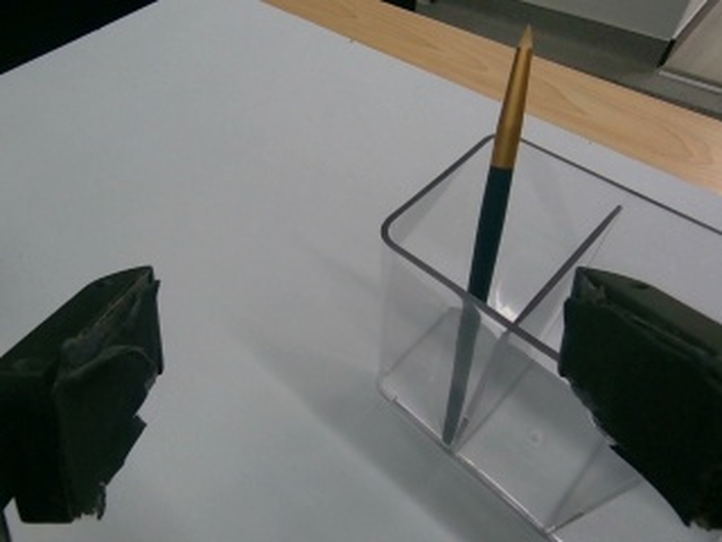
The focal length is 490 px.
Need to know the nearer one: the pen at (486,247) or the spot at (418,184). pen at (486,247)
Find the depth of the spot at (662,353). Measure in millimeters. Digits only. 76
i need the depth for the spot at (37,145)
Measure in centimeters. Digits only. 32.3
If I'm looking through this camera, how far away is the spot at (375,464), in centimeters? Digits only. 19.8
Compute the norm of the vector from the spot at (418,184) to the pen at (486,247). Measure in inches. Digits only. 5.2
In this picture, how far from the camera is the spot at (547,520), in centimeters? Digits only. 18.5
